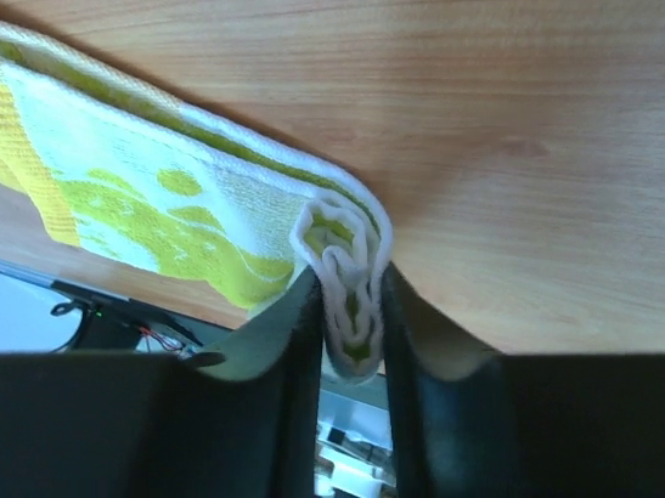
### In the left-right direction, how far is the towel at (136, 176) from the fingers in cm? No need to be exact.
7 left

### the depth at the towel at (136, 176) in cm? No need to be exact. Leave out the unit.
16

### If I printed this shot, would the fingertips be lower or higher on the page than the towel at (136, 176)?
lower

